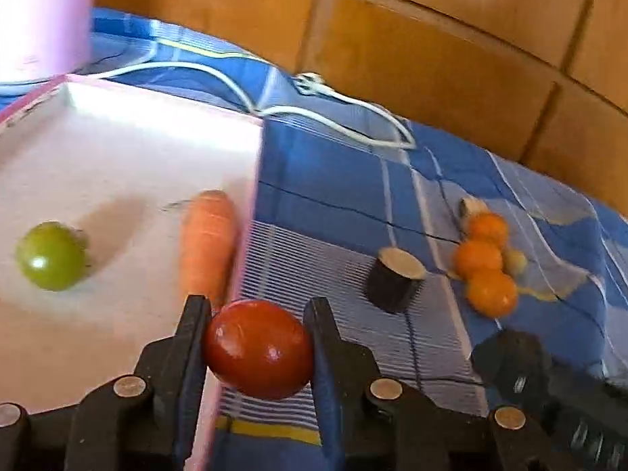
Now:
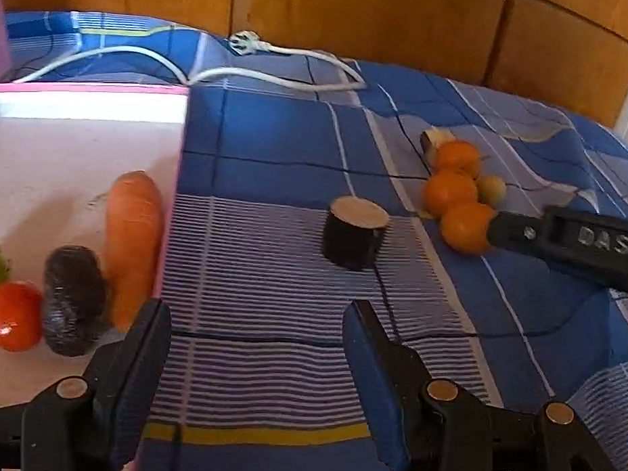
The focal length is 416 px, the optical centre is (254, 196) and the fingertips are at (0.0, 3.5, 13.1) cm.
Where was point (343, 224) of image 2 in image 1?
[388, 271]
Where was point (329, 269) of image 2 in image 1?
[368, 308]
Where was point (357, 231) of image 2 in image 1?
[398, 279]
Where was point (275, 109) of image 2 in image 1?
[334, 156]
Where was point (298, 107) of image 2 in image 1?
[354, 156]
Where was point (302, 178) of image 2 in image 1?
[350, 223]
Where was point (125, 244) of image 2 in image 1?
[203, 255]
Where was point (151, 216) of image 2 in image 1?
[229, 234]
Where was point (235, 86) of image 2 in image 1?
[299, 125]
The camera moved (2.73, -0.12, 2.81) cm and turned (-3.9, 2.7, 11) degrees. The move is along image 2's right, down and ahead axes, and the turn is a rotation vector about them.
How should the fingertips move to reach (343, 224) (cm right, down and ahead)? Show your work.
Match in image 1: (388, 271)
Lens distortion: too large to triangulate
Depth ≈ 21.0 cm
Right of the camera = (x - centre x) * depth / focal length = (343 - 254) * 21.0 / 416 = 4.5 cm
Down from the camera = (y - centre y) * depth / focal length = (224 - 196) * 21.0 / 416 = 1.4 cm
From the fingertips = (right, down, depth) - fingertips = (4.5, 1.4, 21.0) - (0.0, 3.5, 13.1) = (4.5, -2.1, 7.9) cm
Is that point where the fingertips would close? no
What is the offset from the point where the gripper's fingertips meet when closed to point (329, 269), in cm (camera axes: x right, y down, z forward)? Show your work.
Match in image 1: (368, 308)
Lens distortion: too large to triangulate
Depth ≈ 21.6 cm
Right of the camera ≈ 4.0 cm
Down from the camera ≈ 3.9 cm
From the fingertips = (right, down, depth) - fingertips = (4.0, 3.9, 21.6) - (0.0, 3.5, 13.1) = (4.0, 0.4, 8.5) cm
Is that point where the fingertips would close? no
